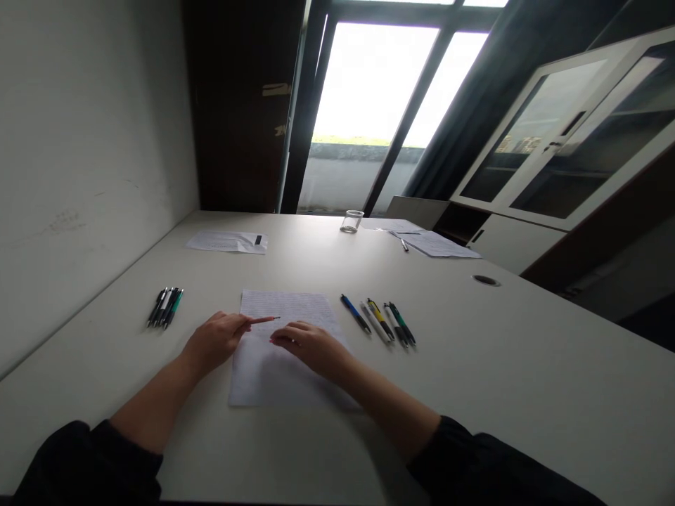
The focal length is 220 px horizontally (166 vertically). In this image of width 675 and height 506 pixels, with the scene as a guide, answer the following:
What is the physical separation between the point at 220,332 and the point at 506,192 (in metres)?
2.117

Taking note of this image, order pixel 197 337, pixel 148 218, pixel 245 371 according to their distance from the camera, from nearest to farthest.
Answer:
pixel 197 337, pixel 245 371, pixel 148 218

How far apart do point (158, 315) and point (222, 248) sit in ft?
1.235

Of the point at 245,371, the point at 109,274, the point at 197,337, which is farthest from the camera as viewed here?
the point at 109,274

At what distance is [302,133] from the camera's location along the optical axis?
69.61 inches

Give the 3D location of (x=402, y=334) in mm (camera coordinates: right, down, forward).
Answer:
(118, 215, 511)

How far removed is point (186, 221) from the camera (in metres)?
0.851

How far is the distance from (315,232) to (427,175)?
163.0cm

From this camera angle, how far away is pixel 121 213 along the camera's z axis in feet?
1.391

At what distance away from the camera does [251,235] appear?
82.3 centimetres

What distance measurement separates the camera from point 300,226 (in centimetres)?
102.4

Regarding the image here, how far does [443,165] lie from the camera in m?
2.195

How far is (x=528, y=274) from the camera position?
72.38 inches

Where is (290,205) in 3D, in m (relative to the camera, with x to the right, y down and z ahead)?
(-0.457, -0.628, 2.160)

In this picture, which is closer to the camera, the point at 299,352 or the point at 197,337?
the point at 197,337

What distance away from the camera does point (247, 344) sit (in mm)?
372

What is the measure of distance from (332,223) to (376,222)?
0.773 ft

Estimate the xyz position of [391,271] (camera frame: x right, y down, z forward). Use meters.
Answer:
(0.153, 0.074, 0.788)

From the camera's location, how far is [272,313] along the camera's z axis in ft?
1.539

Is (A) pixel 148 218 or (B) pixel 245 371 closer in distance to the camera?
(B) pixel 245 371

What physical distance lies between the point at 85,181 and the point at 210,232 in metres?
0.474

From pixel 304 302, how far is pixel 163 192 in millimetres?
728
